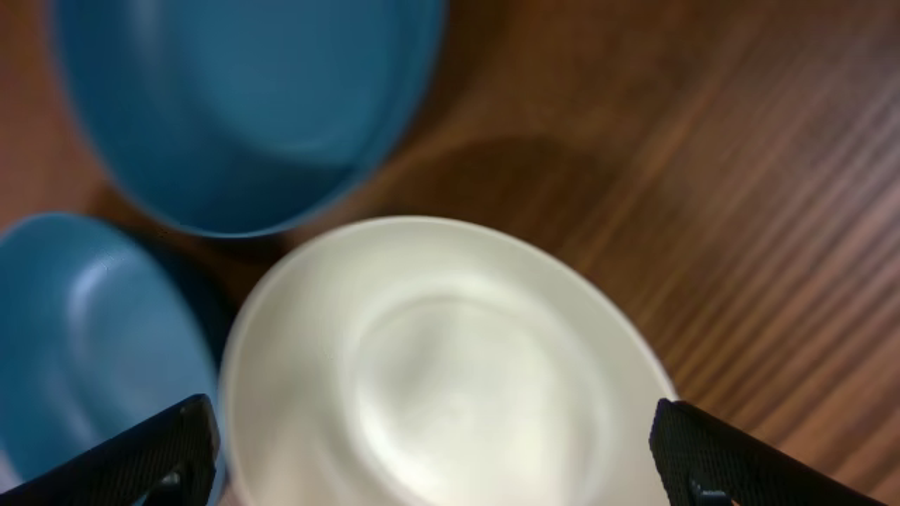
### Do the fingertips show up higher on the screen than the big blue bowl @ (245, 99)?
No.

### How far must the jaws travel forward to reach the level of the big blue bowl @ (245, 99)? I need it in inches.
7.7 in forward.

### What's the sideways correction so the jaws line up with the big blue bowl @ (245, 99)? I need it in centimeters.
11.4 cm left to line up with the big blue bowl @ (245, 99).

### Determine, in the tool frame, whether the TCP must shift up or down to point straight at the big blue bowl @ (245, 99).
In the gripper's own frame, pointing straight at the big blue bowl @ (245, 99) requires the gripper to move up.

